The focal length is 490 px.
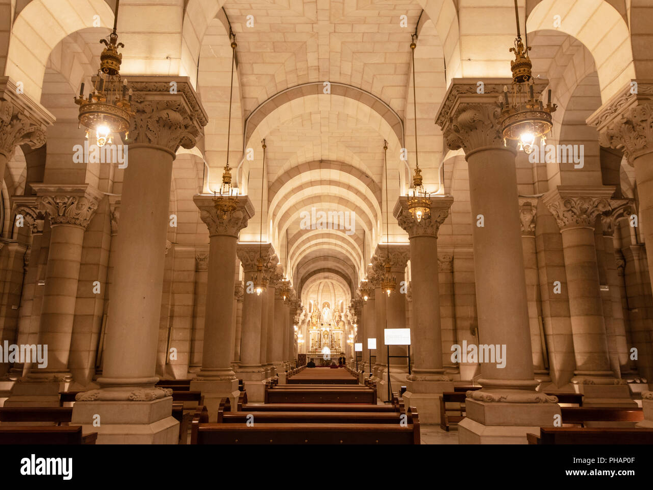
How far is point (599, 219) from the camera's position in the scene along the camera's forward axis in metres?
12.5

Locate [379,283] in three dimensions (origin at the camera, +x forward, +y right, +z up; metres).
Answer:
(22.43, 2.46, -1.79)

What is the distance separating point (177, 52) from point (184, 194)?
10.6 meters

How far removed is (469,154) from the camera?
310 inches

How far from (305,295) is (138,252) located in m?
55.7

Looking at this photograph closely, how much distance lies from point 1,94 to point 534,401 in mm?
9035

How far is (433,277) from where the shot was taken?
1267cm

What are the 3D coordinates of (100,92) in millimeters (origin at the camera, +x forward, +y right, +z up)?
(5888, -2727, 1840)

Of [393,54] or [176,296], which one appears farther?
[176,296]

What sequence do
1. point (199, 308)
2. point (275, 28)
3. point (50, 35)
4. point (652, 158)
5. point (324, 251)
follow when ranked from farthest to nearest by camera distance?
1. point (324, 251)
2. point (199, 308)
3. point (275, 28)
4. point (50, 35)
5. point (652, 158)

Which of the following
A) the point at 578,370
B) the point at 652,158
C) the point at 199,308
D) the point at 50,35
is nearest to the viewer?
the point at 652,158

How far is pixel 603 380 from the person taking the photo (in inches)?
432

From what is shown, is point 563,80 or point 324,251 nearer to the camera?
point 563,80

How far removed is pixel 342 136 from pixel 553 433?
16251 millimetres

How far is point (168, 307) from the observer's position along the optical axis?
18387mm

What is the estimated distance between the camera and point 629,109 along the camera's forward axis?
7436 millimetres

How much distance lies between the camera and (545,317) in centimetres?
1261

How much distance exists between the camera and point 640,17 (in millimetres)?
7892

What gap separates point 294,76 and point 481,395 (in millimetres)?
11739

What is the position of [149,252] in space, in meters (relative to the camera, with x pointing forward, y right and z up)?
(7.22, -2.62, -0.11)

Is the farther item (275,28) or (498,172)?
(275,28)

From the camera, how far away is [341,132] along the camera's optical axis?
64.6ft

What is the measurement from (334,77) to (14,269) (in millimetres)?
14335
